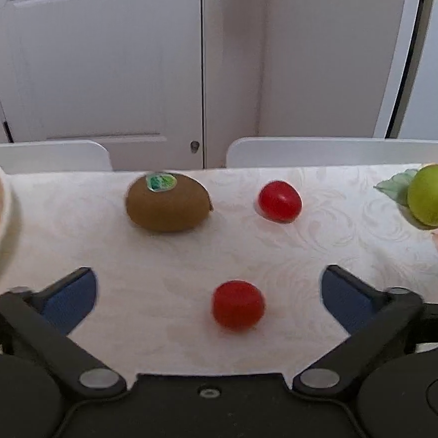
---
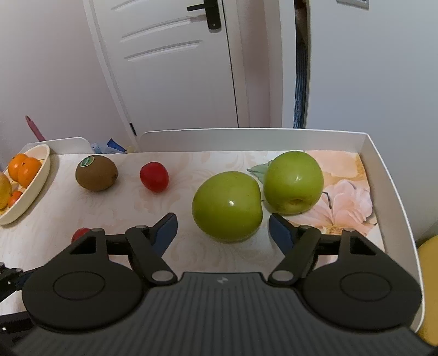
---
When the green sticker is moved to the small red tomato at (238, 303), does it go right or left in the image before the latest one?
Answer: right
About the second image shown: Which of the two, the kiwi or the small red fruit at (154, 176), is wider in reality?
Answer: kiwi
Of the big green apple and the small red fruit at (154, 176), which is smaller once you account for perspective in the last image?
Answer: small red fruit
